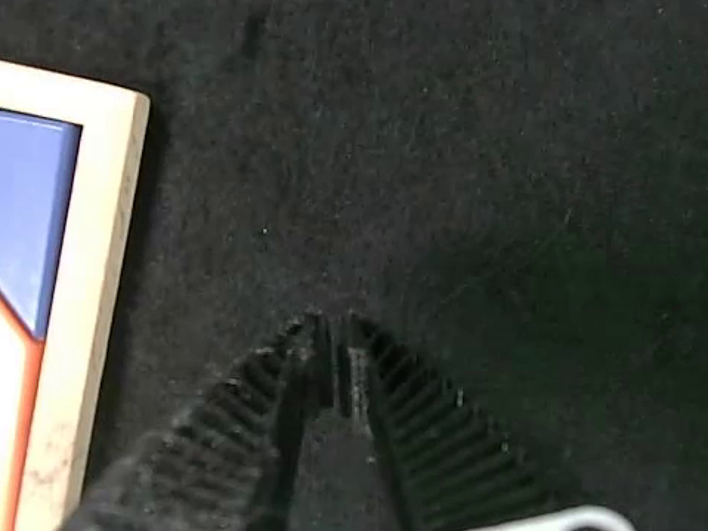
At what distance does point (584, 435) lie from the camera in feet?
0.51

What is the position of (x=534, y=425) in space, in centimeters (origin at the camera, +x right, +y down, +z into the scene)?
(4.2, 3.7, 15.6)

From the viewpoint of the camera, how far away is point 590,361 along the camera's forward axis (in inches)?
6.07

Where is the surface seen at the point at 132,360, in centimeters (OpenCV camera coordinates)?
(-5.1, 2.2, 15.9)

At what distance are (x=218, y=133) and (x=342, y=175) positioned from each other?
3.0cm

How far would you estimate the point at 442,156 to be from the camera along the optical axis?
0.15 metres

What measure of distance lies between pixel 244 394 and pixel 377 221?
0.06 metres

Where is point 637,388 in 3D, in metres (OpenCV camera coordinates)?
(0.066, 0.028, 0.154)

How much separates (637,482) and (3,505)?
0.14 meters

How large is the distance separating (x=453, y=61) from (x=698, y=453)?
0.11m

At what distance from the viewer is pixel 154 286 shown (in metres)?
0.16

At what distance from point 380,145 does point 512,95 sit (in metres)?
0.03

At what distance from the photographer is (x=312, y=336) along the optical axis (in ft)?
0.40

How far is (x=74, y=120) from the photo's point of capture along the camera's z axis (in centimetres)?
14.8

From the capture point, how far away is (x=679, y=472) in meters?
0.16

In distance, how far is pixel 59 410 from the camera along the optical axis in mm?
153

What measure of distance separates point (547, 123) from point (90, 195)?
0.10m

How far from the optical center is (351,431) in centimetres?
15.8
